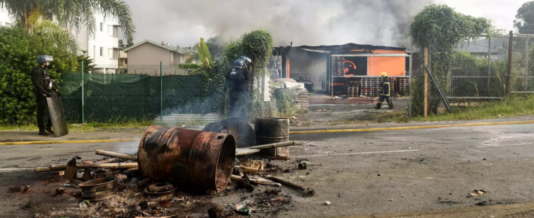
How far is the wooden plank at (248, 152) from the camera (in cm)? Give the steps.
Endpoints: (235, 152), (259, 151)
Real size ~ 35.3 cm
Apparent size = sqrt((259 - 235)**2 + (152 - 151)**2) = 24 px
Focal length ~ 420 px
Depth = focal length * real size / apparent size = 420 * 35.3 / 24 = 617.7 cm
